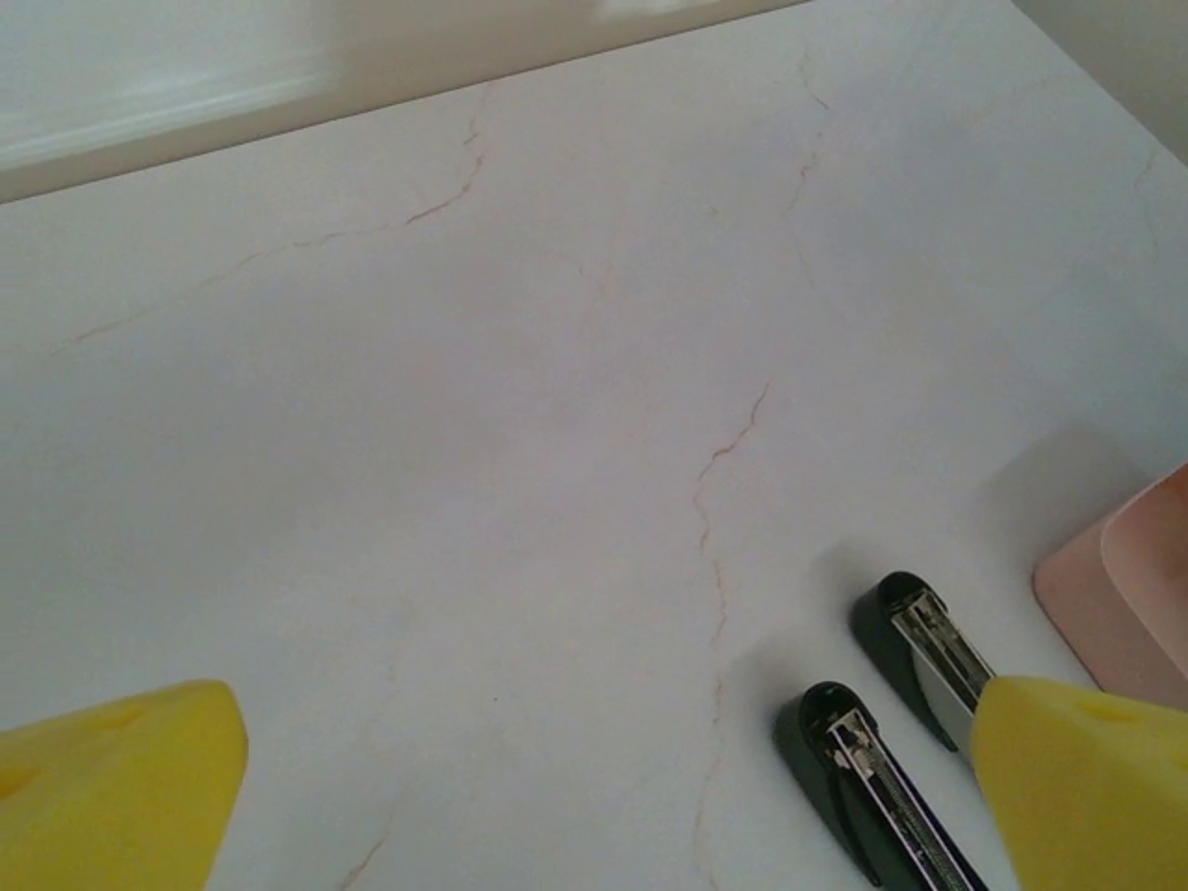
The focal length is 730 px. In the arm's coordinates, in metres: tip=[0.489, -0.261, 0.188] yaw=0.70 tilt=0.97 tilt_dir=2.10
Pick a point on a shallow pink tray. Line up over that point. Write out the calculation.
Shallow pink tray: at (1110, 589)
Going straight down, the gripper lands at: (484, 792)
Offset right in the image ≈ 0.229 m
Offset up in the image ≈ 0.069 m
Image right, in the arm's axes = (cos(yaw), sin(yaw)) = (cos(0.70), sin(0.70)) = (0.765, 0.644)
Image up, in the arm's axes = (-sin(yaw), cos(yaw)) = (-0.644, 0.765)
Move = offset right × image right + offset up × image up = 0.229 × (0.765, 0.644) + 0.069 × (-0.644, 0.765) = (0.131, 0.200) m
Target = tip + move = (0.489, -0.261) + (0.131, 0.200) = (0.620, -0.061) m
Length of the move = √(0.131² + 0.200²) = 0.239 m
Already lined up (within 0.02 m)? 0.239 ≥ 0.02, so no
